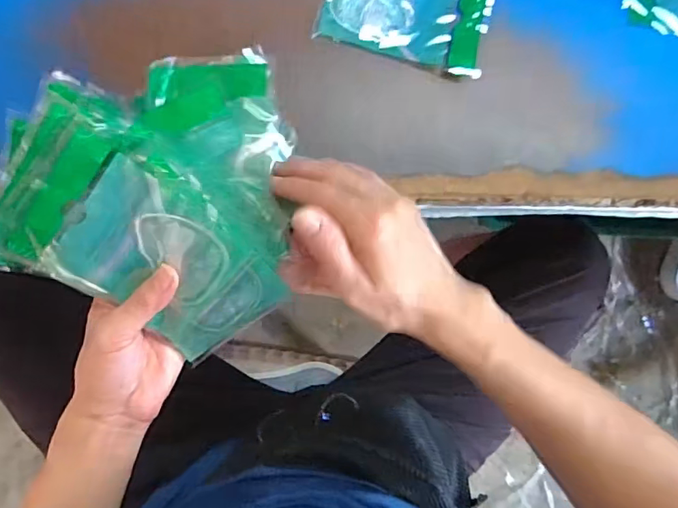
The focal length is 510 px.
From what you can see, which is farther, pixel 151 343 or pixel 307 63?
pixel 307 63

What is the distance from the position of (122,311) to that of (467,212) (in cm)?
29.1

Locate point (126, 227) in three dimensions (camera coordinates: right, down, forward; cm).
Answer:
(-14.0, -1.7, 32.1)

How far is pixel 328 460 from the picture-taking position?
0.47m

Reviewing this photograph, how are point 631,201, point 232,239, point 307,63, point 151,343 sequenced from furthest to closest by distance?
point 631,201 → point 307,63 → point 151,343 → point 232,239

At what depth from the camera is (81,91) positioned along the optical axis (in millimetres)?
311

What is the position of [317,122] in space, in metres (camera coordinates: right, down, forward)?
(-0.019, -0.105, 0.410)

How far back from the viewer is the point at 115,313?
1.070 feet

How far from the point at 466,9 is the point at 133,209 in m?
0.32

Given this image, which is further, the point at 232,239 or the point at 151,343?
the point at 151,343

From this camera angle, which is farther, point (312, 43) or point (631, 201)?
point (631, 201)

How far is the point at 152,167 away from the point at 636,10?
441 millimetres

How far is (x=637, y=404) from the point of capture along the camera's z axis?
1.21 metres

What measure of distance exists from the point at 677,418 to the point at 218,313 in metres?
1.27

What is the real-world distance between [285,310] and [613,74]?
78.9cm

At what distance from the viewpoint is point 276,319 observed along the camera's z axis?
1.10 m

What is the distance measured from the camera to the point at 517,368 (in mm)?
342

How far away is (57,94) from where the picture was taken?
11.89 inches

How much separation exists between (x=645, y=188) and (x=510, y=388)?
0.24 meters

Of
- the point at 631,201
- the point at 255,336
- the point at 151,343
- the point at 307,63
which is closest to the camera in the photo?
the point at 151,343

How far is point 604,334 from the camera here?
123.1 cm

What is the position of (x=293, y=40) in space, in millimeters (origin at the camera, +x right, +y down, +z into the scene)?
(-39, -171, 410)

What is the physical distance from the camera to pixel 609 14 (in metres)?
0.47
